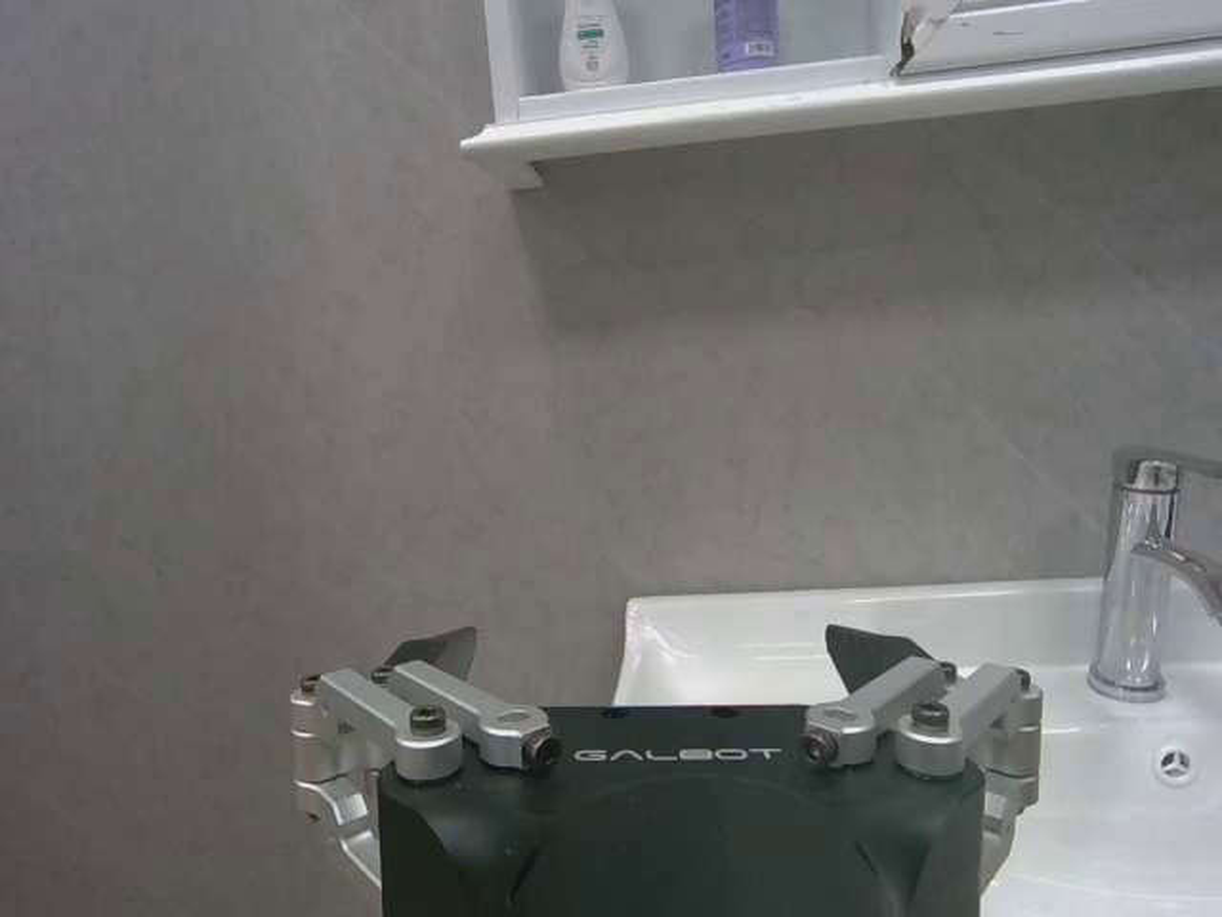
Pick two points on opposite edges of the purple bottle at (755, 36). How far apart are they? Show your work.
True span ≈ 4.3 cm
Endpoints: (716, 36), (778, 36)
Span in the image = 778 - 716 = 62 px
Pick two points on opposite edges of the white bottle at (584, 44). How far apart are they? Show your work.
True span ≈ 4.6 cm
Endpoints: (560, 44), (625, 44)
Span in the image = 625 - 560 = 65 px
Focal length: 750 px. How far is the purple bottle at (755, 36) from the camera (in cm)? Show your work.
Distance = focal length × true span / span in the image = 750 × 4.3 / 62 = 52.0 cm
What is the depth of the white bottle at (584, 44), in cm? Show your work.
Distance = focal length × true span / span in the image = 750 × 4.6 / 65 = 53.1 cm
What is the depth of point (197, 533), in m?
0.740
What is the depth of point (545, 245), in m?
0.649
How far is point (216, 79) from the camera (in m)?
0.661
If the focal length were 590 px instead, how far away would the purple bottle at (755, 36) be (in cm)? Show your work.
Distance = focal length × true span / span in the image = 590 × 4.3 / 62 = 40.9 cm
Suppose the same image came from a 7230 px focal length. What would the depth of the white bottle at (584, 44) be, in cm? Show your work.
Distance = focal length × true span / span in the image = 7230 × 4.6 / 65 = 511.7 cm
